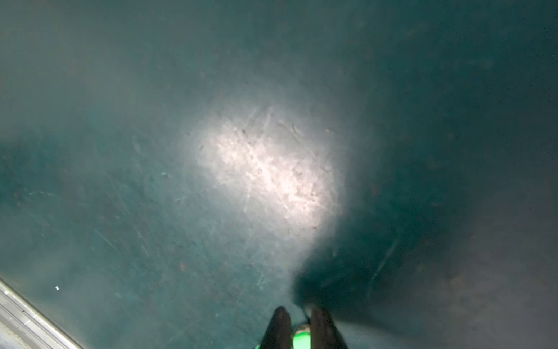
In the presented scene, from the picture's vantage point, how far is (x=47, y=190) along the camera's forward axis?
15.3cm

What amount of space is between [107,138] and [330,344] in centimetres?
12.1

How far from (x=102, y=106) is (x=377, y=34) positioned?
0.367ft

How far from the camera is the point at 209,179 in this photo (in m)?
0.10

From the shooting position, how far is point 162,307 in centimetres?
14.5

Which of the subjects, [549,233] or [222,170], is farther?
[222,170]

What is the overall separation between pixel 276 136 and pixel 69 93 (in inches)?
3.97

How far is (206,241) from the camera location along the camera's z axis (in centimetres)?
11.2

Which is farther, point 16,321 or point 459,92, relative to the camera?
point 16,321

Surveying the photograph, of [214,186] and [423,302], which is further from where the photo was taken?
[214,186]

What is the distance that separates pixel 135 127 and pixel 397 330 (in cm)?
12.8

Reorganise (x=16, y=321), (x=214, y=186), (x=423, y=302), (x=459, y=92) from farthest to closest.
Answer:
(x=16, y=321), (x=214, y=186), (x=423, y=302), (x=459, y=92)

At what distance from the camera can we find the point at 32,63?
120 mm

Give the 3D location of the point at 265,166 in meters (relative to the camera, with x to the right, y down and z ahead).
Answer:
(-0.004, -0.003, 0.087)

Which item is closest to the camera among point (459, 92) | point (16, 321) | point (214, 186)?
point (459, 92)

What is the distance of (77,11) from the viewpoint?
3.93 inches

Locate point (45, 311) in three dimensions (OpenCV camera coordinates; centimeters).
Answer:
(-20.1, 11.1, 22.2)

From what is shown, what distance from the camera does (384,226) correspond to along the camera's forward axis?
0.08 meters

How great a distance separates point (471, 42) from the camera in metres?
0.05

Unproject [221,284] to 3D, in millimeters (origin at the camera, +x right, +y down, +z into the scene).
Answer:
(-27, 49, 117)

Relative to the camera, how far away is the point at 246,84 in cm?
8.0

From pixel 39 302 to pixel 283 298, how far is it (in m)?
0.24

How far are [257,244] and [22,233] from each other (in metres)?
0.19
